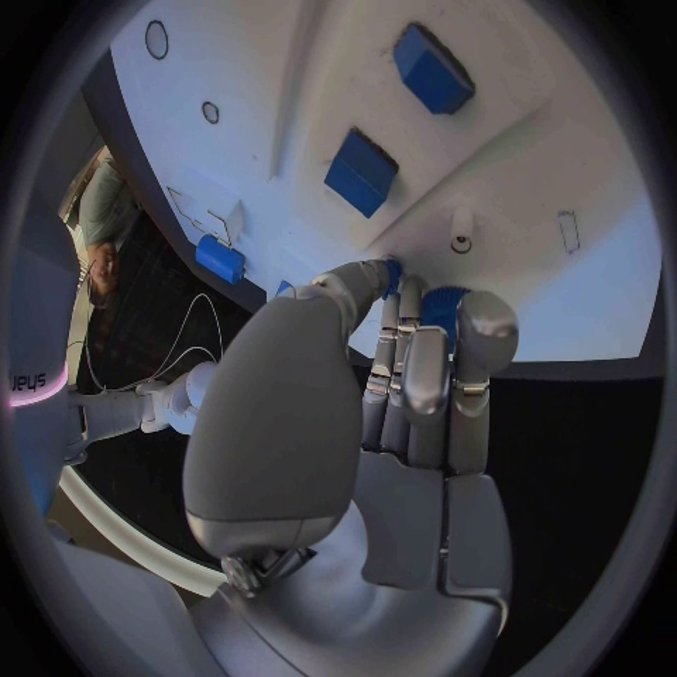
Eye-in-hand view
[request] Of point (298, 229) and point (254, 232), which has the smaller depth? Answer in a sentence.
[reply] It looks like point (298, 229) is nearer.
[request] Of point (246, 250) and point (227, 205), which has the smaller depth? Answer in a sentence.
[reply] It looks like point (227, 205) is nearer.
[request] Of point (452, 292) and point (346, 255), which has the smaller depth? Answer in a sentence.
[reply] It looks like point (452, 292) is nearer.
